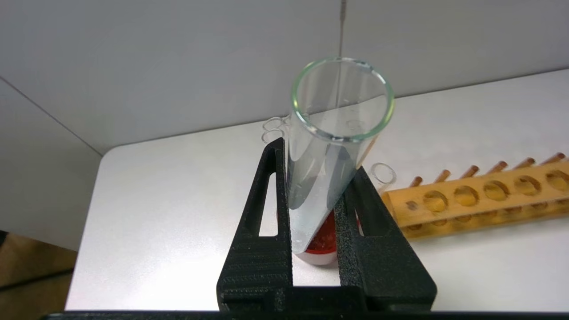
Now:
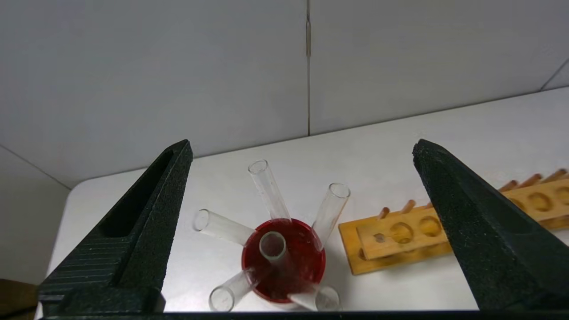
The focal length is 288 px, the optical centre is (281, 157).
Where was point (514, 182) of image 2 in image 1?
[559, 156]
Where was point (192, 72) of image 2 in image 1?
[223, 34]
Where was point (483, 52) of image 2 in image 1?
[533, 16]
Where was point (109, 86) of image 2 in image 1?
[140, 49]
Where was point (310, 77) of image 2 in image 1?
[343, 42]
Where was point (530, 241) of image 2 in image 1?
on the gripper
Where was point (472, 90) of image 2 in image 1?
[514, 61]
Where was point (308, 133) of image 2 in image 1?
[336, 105]
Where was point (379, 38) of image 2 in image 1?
out of view
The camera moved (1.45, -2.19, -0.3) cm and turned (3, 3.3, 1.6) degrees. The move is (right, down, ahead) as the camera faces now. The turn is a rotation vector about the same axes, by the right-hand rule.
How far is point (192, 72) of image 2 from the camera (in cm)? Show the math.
In image 1: (223, 34)
Lens distortion: small
Without the rotation = (223, 34) rotated by (-3, -3.3, -1.6) degrees = (204, 52)
Disparity in y = 52 − 72 = -20 px
Pixels from centre = 52 − 157 = -105 px
Depth = (focal length × move down − pixels from centre × move ahead) / disparity = (288 × (-2.19) − (-105) × (-0.3)) / (-20) = (-630.72 − 31.5) / (-20) = -662.22 / (-20) = 33.1 cm
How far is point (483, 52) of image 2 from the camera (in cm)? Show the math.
In image 1: (533, 16)
Lens distortion: small
Without the rotation = (533, 16) rotated by (-3, -3.3, -1.6) degrees = (496, 34)
Disparity in y = 34 − 52 = -18 px
Pixels from centre = 34 − 157 = -123 px
Depth = (focal length × move down − pixels from centre × move ahead) / disparity = (288 × (-2.19) − (-123) × (-0.3)) / (-18) = (-630.72 − 36.9) / (-18) = -667.62 / (-18) = 37.1 cm
